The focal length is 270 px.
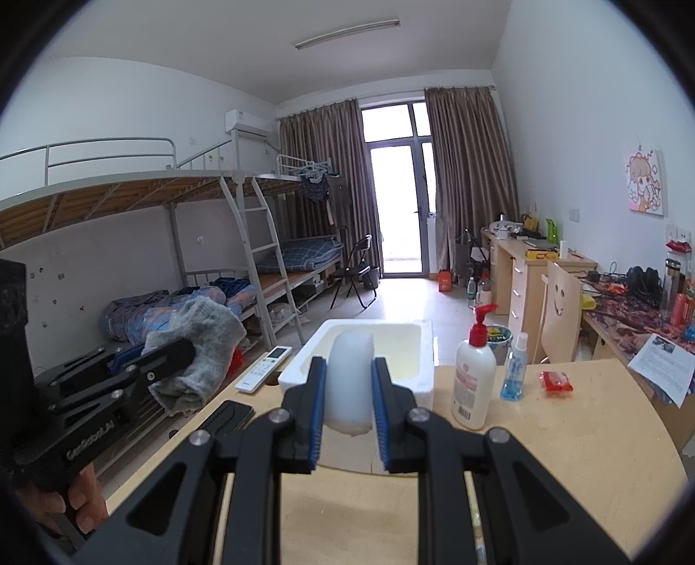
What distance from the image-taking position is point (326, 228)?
3.848 meters

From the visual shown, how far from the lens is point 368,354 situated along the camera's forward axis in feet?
0.398

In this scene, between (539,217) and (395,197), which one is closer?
(539,217)

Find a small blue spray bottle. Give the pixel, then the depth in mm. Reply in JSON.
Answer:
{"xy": [514, 370], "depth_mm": 377}

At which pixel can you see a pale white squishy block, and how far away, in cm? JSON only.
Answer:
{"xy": [351, 378], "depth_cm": 11.1}

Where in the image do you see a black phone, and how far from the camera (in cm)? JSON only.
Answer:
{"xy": [226, 420], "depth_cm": 41.9}

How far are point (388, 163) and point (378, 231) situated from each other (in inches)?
40.62

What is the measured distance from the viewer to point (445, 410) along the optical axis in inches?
16.05

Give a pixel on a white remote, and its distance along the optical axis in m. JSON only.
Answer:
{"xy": [264, 368], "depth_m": 0.573}

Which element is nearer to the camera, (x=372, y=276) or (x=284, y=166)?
(x=284, y=166)

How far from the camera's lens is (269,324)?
185.3 centimetres

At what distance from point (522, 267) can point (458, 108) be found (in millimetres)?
2681

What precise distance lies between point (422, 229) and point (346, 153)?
154.0 cm

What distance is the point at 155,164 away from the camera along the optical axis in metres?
1.872

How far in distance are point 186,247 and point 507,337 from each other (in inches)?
115.67

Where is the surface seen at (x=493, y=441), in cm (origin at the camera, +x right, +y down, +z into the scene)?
(4.4, 4.4, 6.3)

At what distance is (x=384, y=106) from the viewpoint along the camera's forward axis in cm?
316.6

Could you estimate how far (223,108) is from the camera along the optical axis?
2532 millimetres

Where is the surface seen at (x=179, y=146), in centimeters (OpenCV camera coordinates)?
(-179.6, -159.4, 207.6)

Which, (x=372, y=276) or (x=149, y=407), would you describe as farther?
(x=372, y=276)

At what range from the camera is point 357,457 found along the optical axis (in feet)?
0.981

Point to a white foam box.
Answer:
[405,355]

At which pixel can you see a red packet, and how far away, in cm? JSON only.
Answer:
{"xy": [556, 381], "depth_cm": 36.2}
